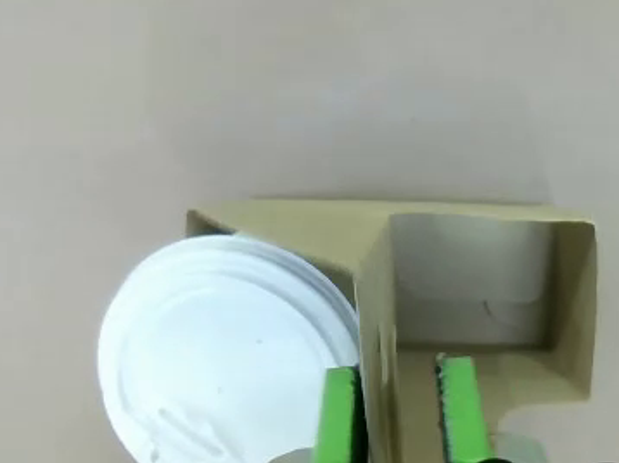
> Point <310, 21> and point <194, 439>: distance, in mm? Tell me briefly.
Point <310, 21> and point <194, 439> sit about 246 mm from each other.
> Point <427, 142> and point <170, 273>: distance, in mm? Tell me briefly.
Point <427, 142> and point <170, 273> sit about 203 mm from each other.
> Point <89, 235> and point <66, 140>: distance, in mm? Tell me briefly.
Point <89, 235> and point <66, 140> sit about 61 mm from each other.
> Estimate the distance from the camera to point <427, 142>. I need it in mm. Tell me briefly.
The camera depth at point <427, 142> is 342 mm.
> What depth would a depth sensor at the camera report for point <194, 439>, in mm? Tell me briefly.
Point <194, 439> has a depth from the camera of 186 mm.
